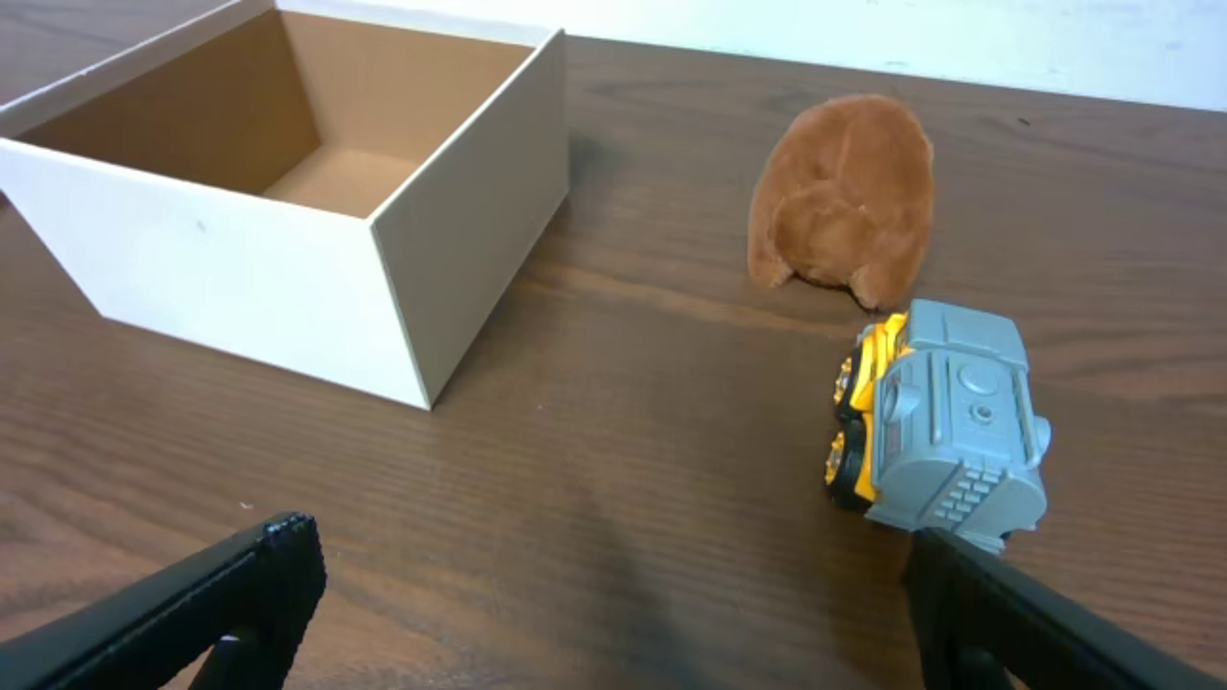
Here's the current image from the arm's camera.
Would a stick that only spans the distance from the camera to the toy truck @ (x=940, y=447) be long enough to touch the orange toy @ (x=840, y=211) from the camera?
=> No
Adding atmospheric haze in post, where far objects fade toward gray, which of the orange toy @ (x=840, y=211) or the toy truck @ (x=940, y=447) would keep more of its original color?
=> The toy truck
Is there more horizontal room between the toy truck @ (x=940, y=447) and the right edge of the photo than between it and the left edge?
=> No
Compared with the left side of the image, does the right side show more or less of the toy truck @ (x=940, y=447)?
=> More
